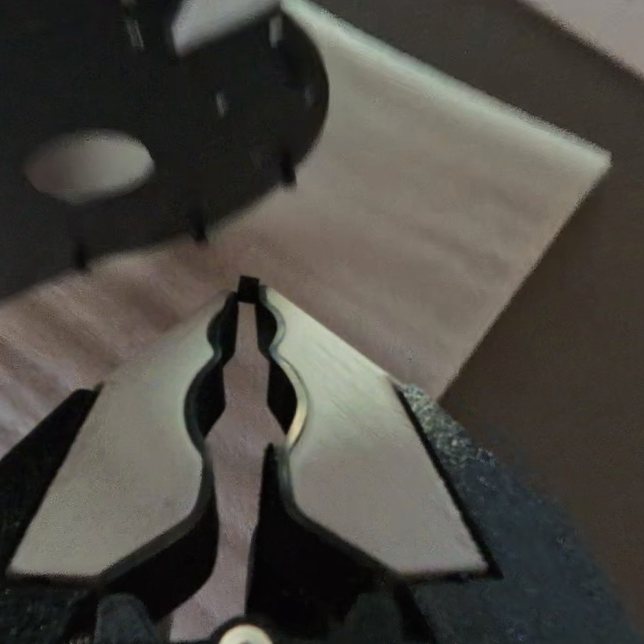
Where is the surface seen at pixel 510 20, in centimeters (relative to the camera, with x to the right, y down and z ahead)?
(7.4, -12.4, 22.3)

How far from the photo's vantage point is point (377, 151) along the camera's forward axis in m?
0.22

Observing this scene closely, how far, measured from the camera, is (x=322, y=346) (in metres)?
0.11

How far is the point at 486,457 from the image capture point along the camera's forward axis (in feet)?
0.28

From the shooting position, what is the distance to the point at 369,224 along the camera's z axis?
219 millimetres

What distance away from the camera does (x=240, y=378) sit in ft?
0.72

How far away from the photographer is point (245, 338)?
0.22 meters

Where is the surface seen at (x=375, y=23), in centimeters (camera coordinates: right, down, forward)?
(2.1, -13.3, 23.2)

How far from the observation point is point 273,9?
4.70 inches

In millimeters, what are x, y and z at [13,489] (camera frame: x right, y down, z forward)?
(-47, 26, 67)

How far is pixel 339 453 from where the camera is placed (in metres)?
0.08

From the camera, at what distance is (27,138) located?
0.13 m
